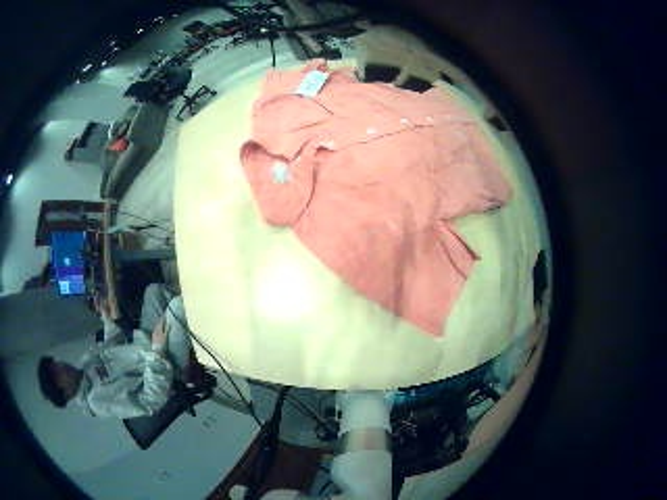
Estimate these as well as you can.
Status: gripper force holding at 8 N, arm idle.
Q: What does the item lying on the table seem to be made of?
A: Fabric
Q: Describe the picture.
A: A fisheye view shows a salmon-coloured shirt spread on a pale yellow table, with a seated person and a lit screen off to the left.
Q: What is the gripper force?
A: 8 N
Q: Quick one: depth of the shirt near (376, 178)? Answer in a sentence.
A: The camera's distance to the shirt near (376, 178) comes out to 17.3 cm.
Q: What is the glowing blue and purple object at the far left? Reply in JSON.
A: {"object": "screen"}
